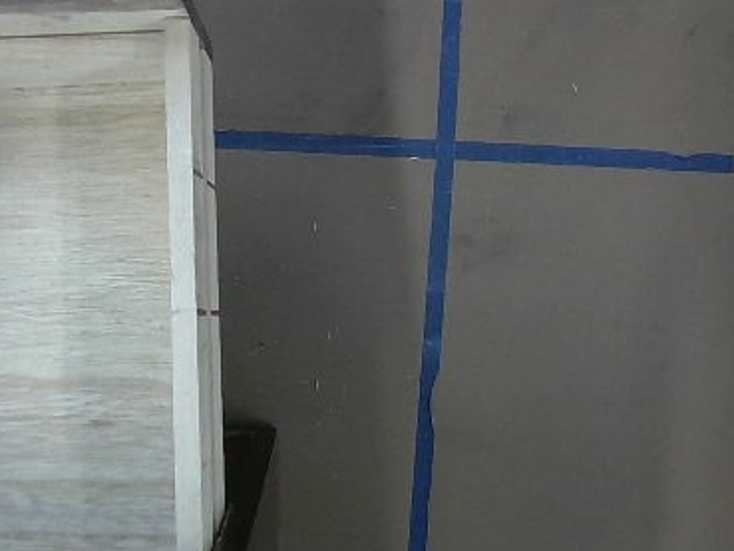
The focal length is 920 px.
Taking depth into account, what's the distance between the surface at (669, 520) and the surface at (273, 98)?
31.3 centimeters
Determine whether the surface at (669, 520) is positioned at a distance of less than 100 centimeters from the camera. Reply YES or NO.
YES
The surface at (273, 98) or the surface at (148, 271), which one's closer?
the surface at (148, 271)
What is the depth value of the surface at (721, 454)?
50.9 centimeters
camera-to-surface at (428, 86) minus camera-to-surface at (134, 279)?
10.4 centimeters
